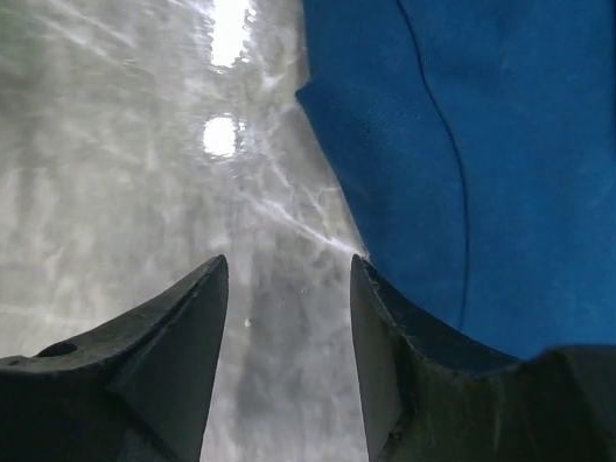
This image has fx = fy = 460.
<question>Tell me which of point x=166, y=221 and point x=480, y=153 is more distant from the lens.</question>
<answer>point x=166, y=221</answer>
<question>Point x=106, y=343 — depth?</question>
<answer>81 mm</answer>
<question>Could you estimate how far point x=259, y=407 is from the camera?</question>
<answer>189 mm</answer>
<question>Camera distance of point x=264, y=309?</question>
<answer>183 mm</answer>
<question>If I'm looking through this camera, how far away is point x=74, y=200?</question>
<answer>180 mm</answer>
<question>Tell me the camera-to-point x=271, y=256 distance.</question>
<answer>179 mm</answer>
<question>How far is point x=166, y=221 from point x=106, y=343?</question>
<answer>103 mm</answer>
